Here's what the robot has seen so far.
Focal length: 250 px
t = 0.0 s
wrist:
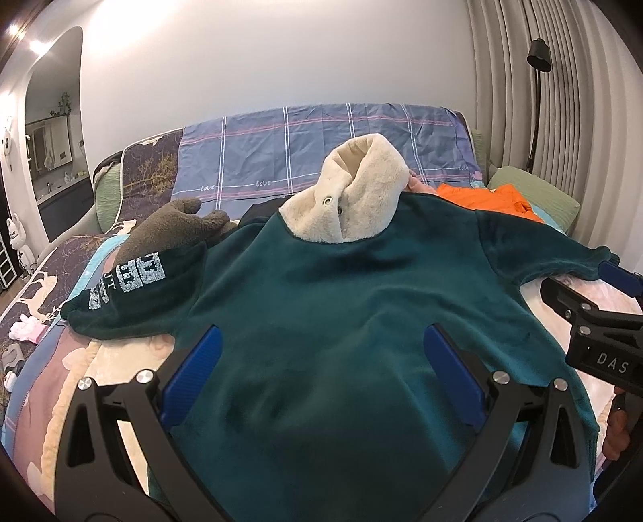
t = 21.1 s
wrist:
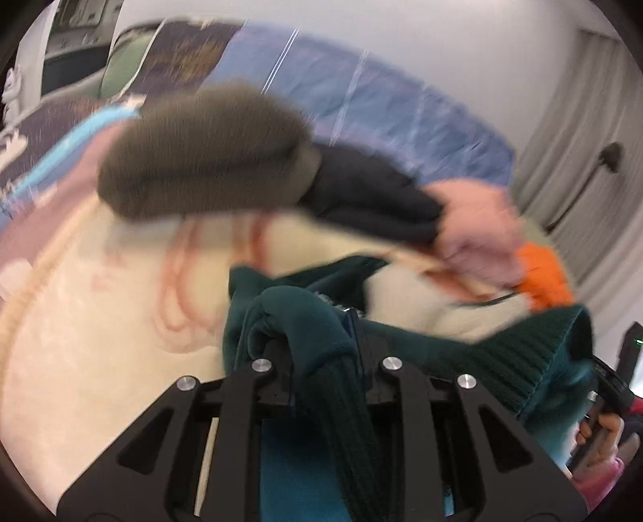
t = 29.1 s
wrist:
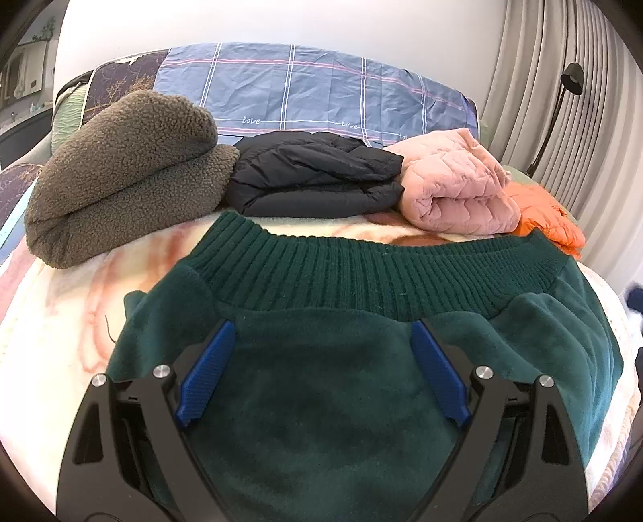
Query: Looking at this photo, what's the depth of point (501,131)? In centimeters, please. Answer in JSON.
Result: {"result_cm": 110.3}
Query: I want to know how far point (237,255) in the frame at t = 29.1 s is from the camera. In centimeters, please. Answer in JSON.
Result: {"result_cm": 15.2}
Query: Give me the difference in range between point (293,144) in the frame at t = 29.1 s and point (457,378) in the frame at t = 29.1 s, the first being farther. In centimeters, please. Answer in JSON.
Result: {"result_cm": 21.7}
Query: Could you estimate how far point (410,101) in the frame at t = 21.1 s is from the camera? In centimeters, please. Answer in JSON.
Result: {"result_cm": 87.2}
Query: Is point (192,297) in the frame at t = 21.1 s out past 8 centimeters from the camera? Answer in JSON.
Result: {"result": true}
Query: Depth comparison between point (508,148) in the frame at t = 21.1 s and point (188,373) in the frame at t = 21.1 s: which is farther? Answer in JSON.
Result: {"result": "point (508,148) in the frame at t = 21.1 s"}
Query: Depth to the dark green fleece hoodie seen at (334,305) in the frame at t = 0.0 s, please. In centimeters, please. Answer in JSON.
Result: {"result_cm": 34.6}
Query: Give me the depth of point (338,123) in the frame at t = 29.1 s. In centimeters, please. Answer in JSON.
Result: {"result_cm": 84.7}
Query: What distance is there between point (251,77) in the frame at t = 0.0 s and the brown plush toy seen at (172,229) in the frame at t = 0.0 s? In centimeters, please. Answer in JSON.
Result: {"result_cm": 112.3}
